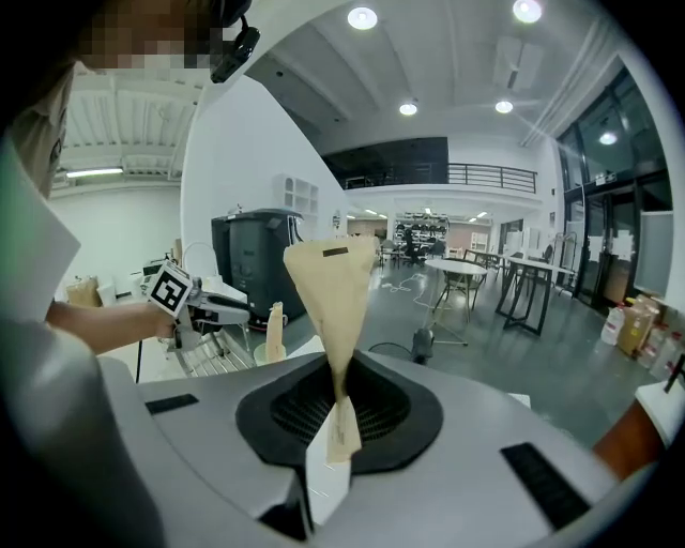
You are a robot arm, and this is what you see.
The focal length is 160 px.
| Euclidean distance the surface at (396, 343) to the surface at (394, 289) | 1.4 meters |
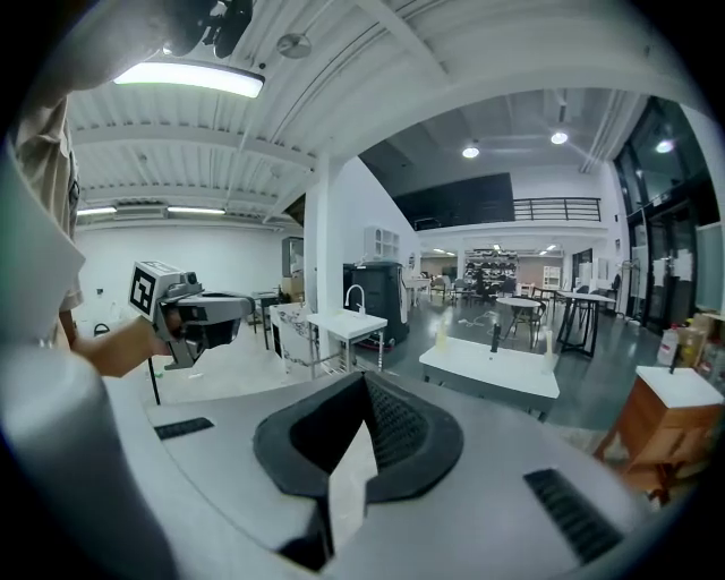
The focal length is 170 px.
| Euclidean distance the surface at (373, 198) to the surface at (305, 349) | 3.4 meters |
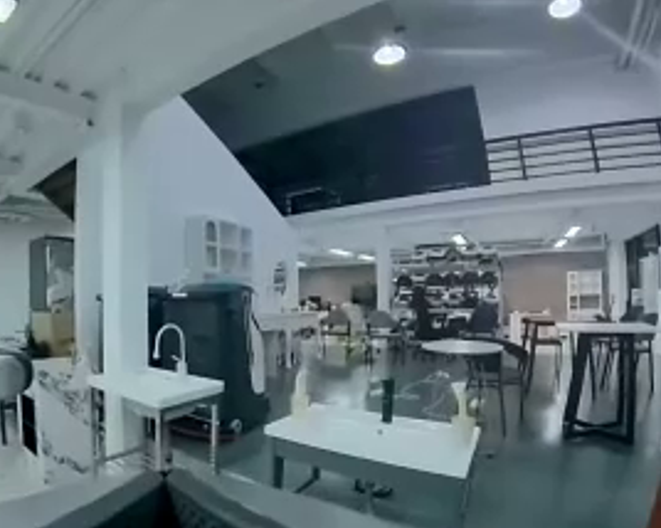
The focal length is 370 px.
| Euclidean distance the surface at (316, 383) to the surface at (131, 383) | 2.8 meters |
